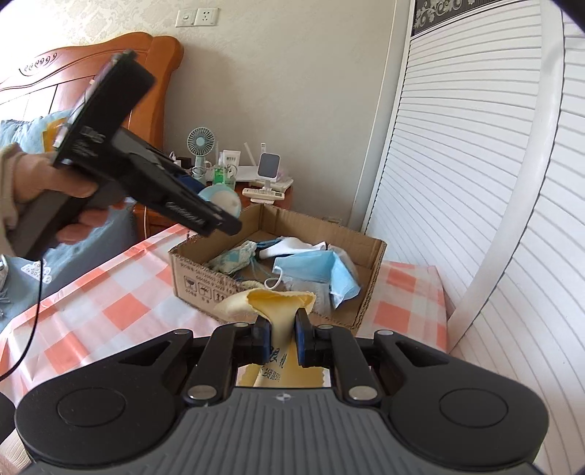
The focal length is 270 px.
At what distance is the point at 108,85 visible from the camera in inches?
4.22

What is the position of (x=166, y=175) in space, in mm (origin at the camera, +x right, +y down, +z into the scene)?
(-83, -54, 177)

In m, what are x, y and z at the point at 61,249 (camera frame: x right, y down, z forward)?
(-0.585, -0.006, 0.542)

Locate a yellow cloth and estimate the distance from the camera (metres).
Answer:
(282,303), 0.138 metres

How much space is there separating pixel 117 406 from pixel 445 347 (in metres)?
0.434

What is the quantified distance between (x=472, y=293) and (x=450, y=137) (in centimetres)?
38.3

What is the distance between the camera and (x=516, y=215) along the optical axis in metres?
0.274

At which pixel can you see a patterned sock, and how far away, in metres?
(234,257), 0.409 metres

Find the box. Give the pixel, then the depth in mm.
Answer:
[197, 281], 333 mm

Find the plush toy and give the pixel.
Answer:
[223,198]

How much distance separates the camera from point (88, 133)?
118 mm

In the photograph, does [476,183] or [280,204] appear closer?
[476,183]

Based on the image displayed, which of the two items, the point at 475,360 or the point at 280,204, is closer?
the point at 475,360

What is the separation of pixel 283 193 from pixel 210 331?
0.631m

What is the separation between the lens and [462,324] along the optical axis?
0.369m

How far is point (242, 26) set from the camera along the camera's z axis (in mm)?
776

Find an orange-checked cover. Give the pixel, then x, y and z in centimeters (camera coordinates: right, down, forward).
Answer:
[110, 292], at (-26.9, 6.4, 35.8)

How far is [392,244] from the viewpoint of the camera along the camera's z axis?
2.708 feet

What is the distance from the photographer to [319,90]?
2.981ft

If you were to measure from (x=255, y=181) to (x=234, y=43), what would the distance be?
0.579 m

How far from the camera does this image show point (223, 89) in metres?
0.916

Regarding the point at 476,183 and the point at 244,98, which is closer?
the point at 476,183
